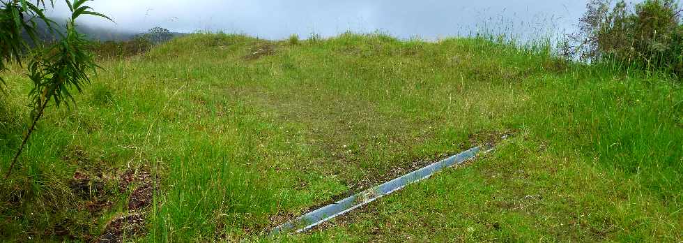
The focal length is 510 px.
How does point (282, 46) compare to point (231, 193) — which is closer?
point (231, 193)

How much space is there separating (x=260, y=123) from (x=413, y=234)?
3337 mm

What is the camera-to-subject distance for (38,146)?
460 centimetres

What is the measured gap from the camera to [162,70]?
33.5 feet

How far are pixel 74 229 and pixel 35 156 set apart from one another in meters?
0.80

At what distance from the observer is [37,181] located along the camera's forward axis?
167 inches

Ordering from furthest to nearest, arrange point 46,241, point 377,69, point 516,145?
point 377,69
point 516,145
point 46,241

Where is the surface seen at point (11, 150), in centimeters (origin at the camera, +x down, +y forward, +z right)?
(26, 460, -300)

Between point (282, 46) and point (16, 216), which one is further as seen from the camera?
point (282, 46)

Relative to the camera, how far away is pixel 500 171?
564cm

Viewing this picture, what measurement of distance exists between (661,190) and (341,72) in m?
6.55

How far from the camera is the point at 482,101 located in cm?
815

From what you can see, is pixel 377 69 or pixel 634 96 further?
pixel 377 69

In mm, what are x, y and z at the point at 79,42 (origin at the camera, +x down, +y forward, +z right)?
(-572, 3662, -1892)

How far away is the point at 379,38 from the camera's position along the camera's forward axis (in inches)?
522

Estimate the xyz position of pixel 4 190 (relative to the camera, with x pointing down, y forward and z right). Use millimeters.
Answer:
(569, 4156, -2765)

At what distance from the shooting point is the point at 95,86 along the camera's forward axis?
6762 mm

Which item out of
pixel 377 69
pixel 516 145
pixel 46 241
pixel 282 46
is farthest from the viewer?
pixel 282 46

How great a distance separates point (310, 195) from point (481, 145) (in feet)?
8.52

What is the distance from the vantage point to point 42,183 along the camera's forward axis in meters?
4.32

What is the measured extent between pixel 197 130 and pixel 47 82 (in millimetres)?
2578

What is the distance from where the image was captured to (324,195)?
5.06m

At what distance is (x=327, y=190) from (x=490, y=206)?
159 centimetres
